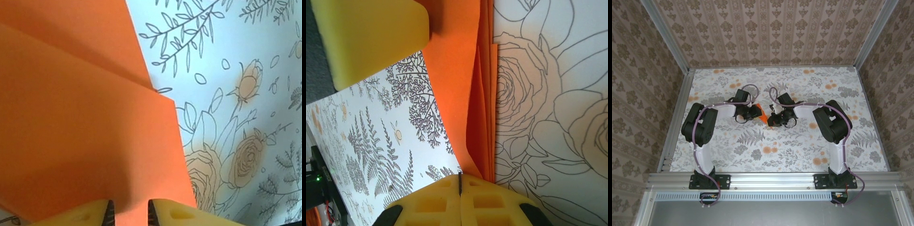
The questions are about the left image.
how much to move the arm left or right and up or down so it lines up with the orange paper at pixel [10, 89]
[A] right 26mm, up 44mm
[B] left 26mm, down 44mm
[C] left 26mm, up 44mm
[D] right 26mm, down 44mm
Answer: [C] left 26mm, up 44mm
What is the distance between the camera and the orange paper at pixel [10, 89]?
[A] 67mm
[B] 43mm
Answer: [A] 67mm
